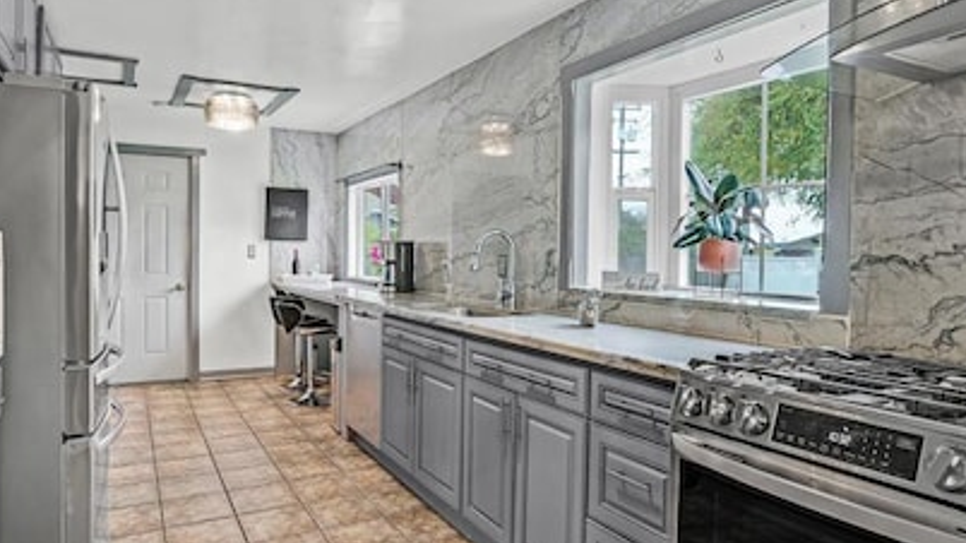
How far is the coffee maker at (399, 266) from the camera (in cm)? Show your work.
Endpoints: (397, 239), (397, 293)
True size ≈ 38.7 cm
Apparent size = 293 - 239 = 54 px
Focal length ≈ 640 px
Depth = focal length * true size / apparent size = 640 * 38.7 / 54 = 458.7 cm
